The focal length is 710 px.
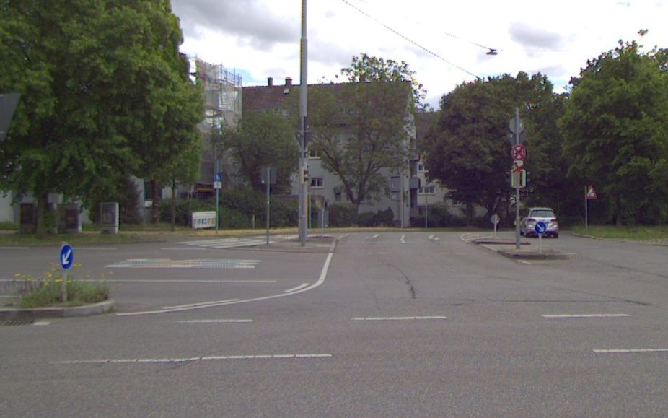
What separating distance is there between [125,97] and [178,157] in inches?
326

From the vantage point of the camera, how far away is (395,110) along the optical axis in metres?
64.2

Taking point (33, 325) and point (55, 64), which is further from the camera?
point (55, 64)

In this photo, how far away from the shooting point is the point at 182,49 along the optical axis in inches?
1744

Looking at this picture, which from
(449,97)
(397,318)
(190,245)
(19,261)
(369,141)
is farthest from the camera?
(369,141)

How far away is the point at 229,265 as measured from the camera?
1906cm

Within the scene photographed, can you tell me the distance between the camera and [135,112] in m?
28.9

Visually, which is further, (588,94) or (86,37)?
(588,94)

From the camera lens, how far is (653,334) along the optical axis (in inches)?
362

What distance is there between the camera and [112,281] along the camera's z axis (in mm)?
15581

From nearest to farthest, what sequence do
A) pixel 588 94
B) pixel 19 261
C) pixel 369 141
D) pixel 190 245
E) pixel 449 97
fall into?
pixel 19 261 → pixel 190 245 → pixel 588 94 → pixel 449 97 → pixel 369 141

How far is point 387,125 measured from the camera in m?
65.1

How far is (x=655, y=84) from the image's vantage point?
43.0m

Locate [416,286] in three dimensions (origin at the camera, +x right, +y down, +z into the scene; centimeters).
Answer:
(177, 157, 1502)

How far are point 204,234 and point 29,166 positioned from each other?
283 inches

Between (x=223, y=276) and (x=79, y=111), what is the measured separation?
1404 cm

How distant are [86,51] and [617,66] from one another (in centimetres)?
3190

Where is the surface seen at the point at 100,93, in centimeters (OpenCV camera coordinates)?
(-916, -441, 2888)

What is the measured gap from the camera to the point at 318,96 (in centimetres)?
6421

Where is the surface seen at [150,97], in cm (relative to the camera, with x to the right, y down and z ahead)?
(-716, -426, 2861)

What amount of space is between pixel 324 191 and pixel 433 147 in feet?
57.3

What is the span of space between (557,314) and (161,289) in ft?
24.7

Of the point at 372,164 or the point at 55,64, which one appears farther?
the point at 372,164
